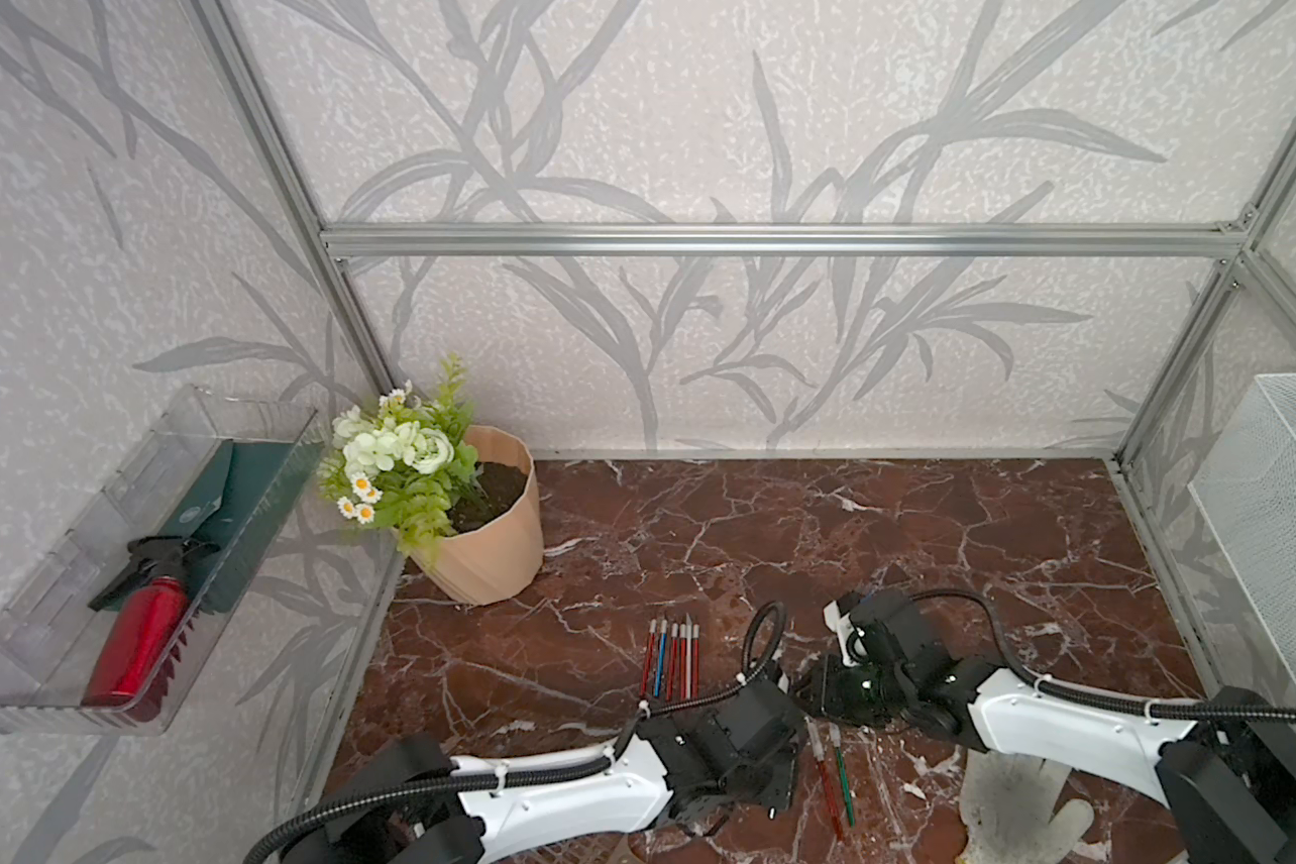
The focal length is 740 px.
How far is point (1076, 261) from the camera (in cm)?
101.5
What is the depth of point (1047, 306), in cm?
106.7
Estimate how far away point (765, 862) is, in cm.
83.2
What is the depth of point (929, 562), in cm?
109.9
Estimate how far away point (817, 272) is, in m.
1.022
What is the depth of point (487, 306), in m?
1.057
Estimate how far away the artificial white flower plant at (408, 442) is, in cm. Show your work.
Actual size ≈ 16.6 cm
Endpoints: (341, 412), (476, 471)
Size in the image = √((476 - 341)² + (471 - 412)²) = 147 px
Distance from the camera = focal length · actual size / size in the image = 740 · 16.6 / 147 = 83.6 cm
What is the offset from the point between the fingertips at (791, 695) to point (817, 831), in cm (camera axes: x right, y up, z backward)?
2.7, -14.8, 3.0
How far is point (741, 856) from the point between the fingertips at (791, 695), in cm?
18.6
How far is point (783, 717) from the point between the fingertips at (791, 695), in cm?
22.1
